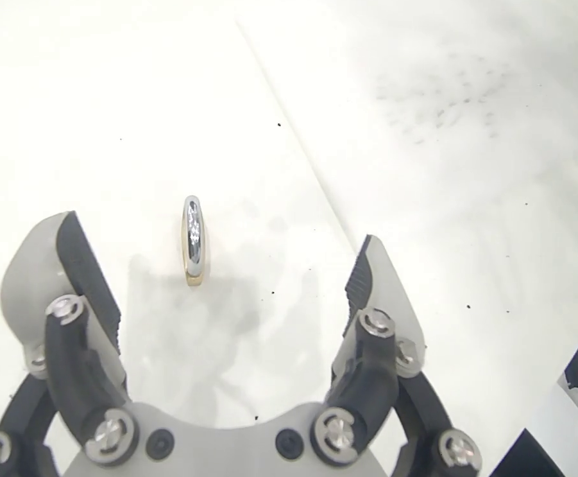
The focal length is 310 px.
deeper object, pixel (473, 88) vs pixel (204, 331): pixel (473, 88)
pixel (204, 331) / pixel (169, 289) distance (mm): 32
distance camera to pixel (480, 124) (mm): 260
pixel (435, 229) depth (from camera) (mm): 233
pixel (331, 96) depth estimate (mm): 225
